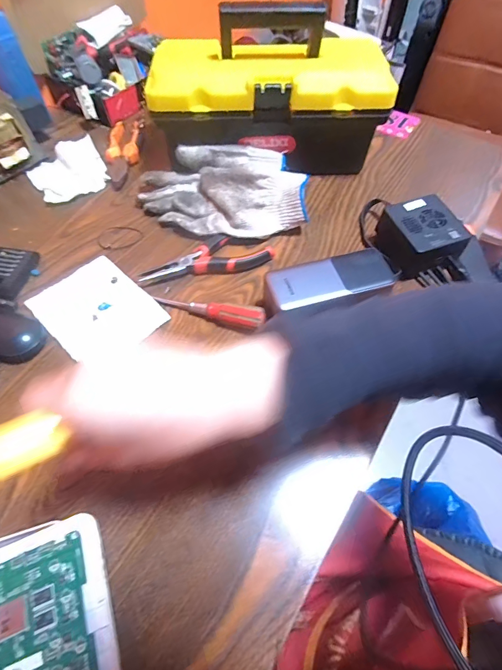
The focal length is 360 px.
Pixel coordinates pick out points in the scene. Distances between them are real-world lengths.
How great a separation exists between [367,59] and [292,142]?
0.12 metres

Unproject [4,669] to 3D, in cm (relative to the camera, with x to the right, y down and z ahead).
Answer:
(-15.4, 20.9, 22.6)

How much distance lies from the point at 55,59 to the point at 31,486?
0.59 meters

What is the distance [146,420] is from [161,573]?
0.567ft

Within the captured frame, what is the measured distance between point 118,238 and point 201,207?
0.11 meters

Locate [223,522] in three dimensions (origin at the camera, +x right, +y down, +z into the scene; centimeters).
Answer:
(-2.3, 15.7, 30.1)

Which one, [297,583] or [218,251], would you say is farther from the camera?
[218,251]

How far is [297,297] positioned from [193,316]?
11.9cm

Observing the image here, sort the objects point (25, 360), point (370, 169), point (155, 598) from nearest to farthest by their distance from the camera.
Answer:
point (155, 598), point (25, 360), point (370, 169)

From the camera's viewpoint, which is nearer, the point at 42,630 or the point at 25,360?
the point at 42,630

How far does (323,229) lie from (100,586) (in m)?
0.43

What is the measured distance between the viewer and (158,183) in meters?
0.47

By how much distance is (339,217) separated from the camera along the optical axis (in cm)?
47.9

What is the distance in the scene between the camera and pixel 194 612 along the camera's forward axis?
275mm

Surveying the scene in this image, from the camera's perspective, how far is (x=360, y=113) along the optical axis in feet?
1.44

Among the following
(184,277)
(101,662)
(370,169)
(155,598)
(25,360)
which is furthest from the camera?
(370,169)

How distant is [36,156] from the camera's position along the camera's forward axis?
504 millimetres

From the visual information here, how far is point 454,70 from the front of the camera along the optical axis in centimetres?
100.5

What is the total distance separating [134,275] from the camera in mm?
413

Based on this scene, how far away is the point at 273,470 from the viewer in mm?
315

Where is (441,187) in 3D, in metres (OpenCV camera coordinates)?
(0.271, -0.209, 0.513)

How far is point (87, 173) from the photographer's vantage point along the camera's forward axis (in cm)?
49.5

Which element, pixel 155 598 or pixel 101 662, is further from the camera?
pixel 155 598
